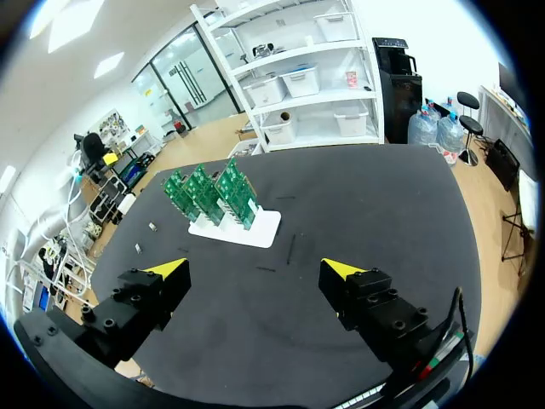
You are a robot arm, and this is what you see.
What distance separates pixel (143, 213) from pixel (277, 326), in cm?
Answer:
Roughly 63.6 cm.
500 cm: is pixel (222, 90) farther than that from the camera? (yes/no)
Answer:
No.
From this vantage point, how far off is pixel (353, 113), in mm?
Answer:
It's 1260 mm away.
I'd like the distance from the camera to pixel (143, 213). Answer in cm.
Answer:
Pixel (143, 213) sits about 60.1 cm away.
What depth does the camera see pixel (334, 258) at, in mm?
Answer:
Close to 254 mm.
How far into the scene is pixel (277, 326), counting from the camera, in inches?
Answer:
Its depth is about 8.4 in.
